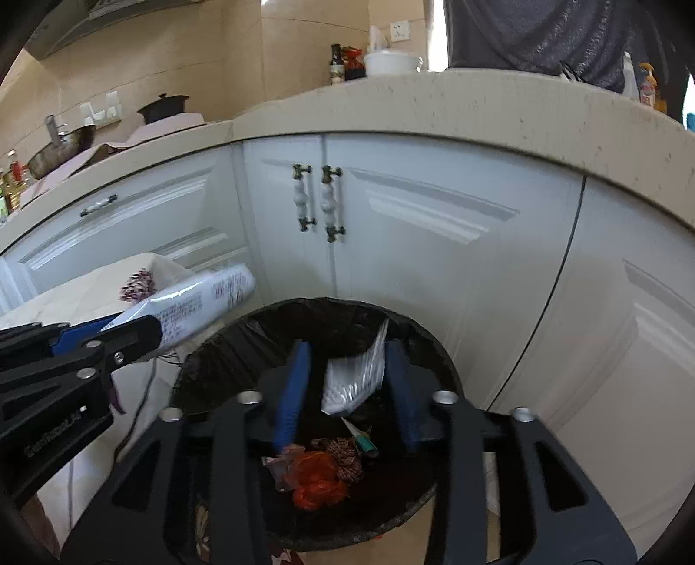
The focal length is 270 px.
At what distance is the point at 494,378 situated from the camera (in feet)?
0.91

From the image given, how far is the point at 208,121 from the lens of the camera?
0.93 m

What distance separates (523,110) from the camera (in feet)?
0.42

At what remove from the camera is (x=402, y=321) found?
285 millimetres

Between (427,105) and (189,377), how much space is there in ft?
1.11

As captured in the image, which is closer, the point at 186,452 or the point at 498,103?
the point at 186,452

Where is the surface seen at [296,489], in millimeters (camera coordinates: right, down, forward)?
(-59, 234, 229)

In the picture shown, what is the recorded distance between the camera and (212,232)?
0.68 meters

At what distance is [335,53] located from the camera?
61.0 centimetres

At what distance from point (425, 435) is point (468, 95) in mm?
218

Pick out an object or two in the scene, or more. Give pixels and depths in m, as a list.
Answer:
- crumpled white wrapper [354,378]: 0.118 m
- orange bag [316,483]: 0.228 m
- bin [208,347]: 0.258 m

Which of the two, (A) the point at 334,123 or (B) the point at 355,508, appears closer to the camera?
(B) the point at 355,508

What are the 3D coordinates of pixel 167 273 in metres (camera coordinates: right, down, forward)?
(-0.280, -0.012, 0.345)

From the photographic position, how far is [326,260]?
487 mm

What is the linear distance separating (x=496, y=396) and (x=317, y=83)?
37.75 inches

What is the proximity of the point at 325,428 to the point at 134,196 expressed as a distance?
2.208ft

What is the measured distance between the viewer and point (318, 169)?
15.39 inches

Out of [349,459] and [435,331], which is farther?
[435,331]
